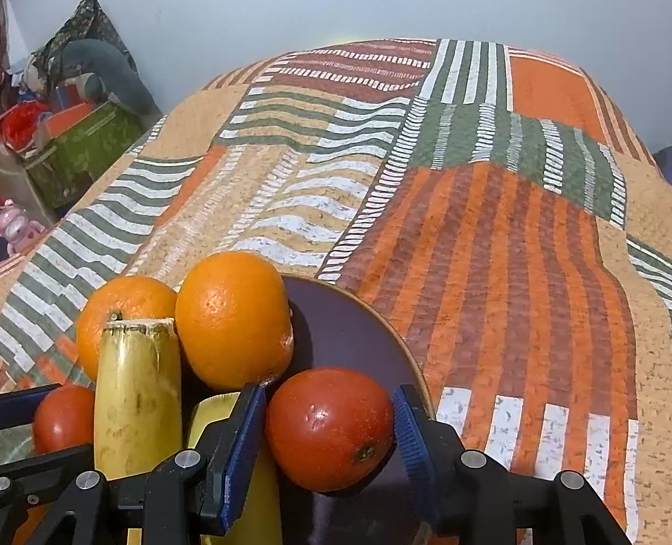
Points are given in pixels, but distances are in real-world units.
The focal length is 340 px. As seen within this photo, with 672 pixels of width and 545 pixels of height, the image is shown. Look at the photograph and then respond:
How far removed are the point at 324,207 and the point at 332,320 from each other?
0.105m

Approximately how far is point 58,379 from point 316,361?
20.0 cm

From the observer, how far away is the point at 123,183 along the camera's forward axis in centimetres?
33.4

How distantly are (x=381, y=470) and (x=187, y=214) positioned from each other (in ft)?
0.802

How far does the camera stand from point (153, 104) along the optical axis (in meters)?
1.214

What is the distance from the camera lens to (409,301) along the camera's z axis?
17.8cm

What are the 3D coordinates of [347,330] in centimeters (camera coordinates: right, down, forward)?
(0.5, 2.6, 15.7)

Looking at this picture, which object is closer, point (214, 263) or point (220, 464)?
point (220, 464)

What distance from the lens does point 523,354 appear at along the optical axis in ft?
0.455

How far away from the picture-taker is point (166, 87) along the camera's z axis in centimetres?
118.6

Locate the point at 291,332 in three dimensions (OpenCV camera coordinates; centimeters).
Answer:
(-1.9, 2.5, 14.4)

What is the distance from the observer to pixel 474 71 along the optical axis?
0.353 m

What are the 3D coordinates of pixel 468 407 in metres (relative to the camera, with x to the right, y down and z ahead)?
(0.056, 0.055, 0.128)

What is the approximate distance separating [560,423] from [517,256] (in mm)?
107

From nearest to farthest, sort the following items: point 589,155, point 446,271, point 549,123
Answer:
point 446,271
point 589,155
point 549,123

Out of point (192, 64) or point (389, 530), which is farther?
point (192, 64)

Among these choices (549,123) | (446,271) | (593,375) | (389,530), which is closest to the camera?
(389,530)

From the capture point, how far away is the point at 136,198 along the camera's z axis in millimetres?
322

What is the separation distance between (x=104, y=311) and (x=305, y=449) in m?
0.116

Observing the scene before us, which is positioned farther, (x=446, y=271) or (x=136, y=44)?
(x=136, y=44)

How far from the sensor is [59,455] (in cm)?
8.5

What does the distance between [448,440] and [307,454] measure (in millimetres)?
45

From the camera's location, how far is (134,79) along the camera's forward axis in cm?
108.3
